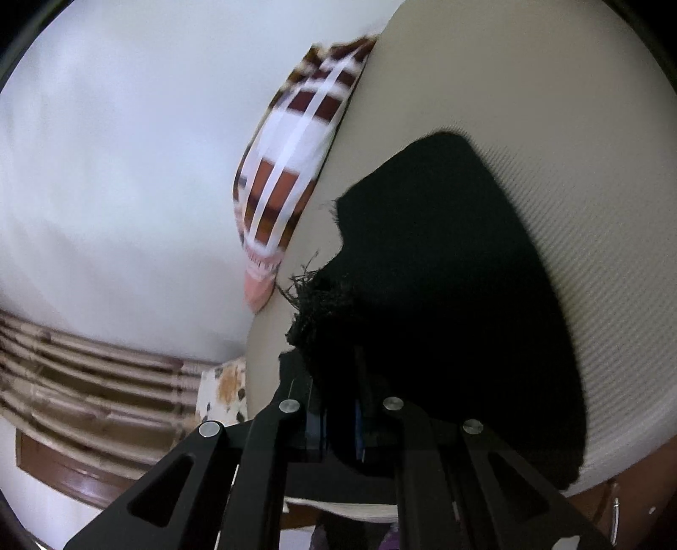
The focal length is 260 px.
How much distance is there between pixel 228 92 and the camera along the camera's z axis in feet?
1.447

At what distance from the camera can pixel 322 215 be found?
40.5cm

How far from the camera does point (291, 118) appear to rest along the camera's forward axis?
1.348 ft

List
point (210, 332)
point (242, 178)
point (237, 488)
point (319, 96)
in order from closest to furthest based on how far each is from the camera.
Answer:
1. point (237, 488)
2. point (319, 96)
3. point (242, 178)
4. point (210, 332)

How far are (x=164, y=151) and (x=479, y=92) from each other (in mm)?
698

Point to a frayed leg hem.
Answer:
(312, 304)

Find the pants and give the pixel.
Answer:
(444, 274)

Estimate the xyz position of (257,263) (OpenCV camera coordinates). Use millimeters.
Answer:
(-177, -57, 571)

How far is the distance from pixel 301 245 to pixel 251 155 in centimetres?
27.5

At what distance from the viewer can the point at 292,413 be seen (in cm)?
7.7

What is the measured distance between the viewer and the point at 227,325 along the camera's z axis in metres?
1.084

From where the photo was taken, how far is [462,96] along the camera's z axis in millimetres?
164

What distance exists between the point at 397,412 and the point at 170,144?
73.7 centimetres

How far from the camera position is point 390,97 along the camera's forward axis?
26.6cm

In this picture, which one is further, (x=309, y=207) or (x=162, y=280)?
(x=162, y=280)

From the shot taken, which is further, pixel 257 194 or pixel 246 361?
pixel 246 361

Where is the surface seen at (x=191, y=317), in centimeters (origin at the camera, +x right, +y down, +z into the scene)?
(-62.0, 12.7, 100.2)

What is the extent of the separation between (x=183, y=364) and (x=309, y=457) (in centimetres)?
145.7

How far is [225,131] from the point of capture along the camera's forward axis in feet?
1.701
